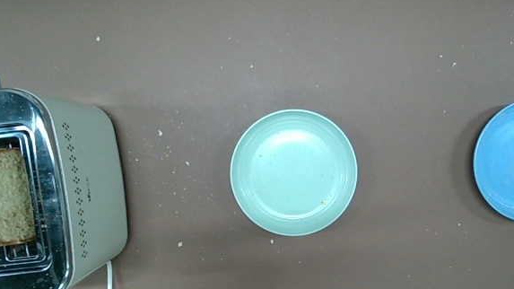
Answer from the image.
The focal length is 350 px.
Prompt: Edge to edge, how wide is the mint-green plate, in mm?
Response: 199

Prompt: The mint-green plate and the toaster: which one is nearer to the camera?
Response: toaster

